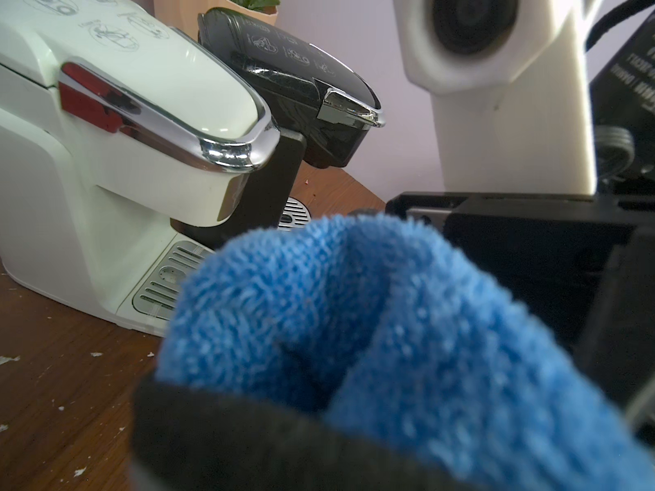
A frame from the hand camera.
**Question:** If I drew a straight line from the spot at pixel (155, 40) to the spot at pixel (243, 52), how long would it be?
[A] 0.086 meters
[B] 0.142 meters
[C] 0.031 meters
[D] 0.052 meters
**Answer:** A

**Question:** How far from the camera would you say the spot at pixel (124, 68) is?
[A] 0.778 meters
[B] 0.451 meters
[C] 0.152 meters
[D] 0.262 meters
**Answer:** C

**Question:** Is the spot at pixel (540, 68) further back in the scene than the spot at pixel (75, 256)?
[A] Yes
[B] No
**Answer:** B

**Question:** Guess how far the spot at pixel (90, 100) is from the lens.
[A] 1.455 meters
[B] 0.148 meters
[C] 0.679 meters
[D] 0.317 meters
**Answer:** B

